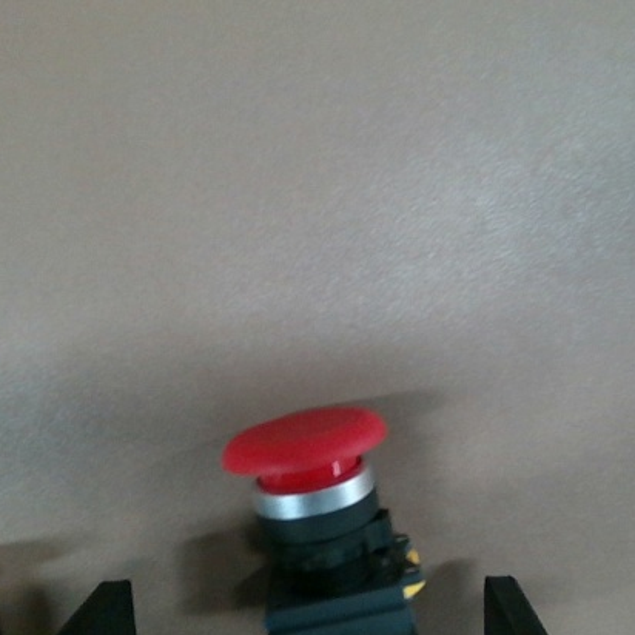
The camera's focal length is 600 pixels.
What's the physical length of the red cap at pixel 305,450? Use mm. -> Looks like 39 mm.
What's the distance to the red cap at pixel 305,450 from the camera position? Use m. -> About 0.136 m from the camera.
